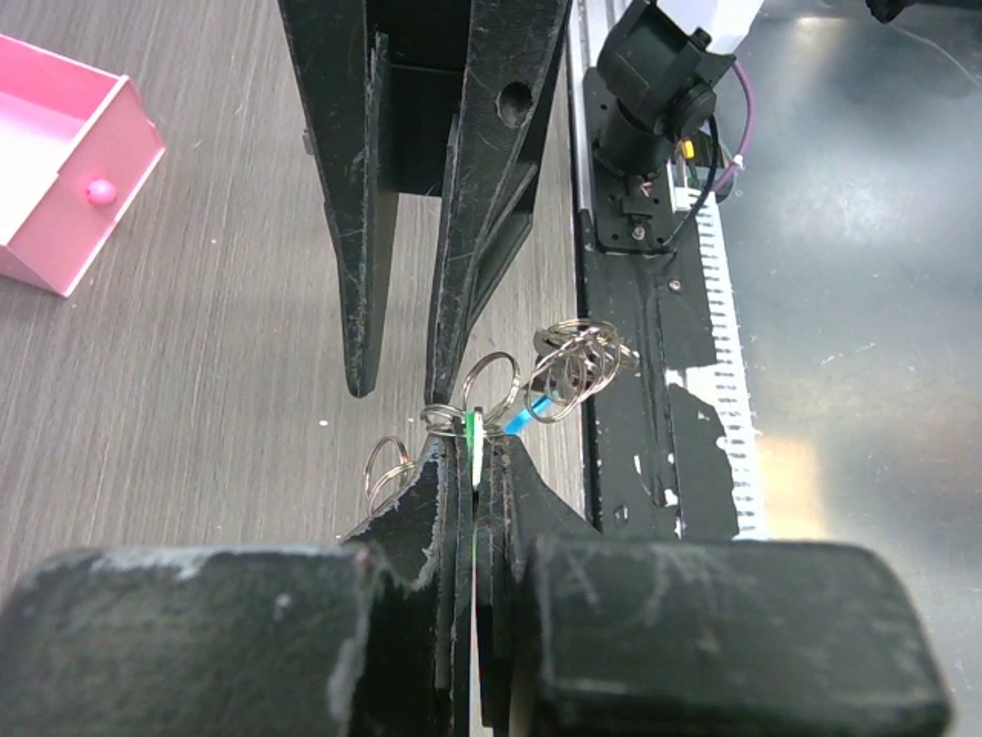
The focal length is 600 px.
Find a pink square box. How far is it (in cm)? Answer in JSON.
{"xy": [80, 145], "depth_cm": 39.9}
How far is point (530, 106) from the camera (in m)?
0.14
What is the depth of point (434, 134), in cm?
18.1
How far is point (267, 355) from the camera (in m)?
0.44
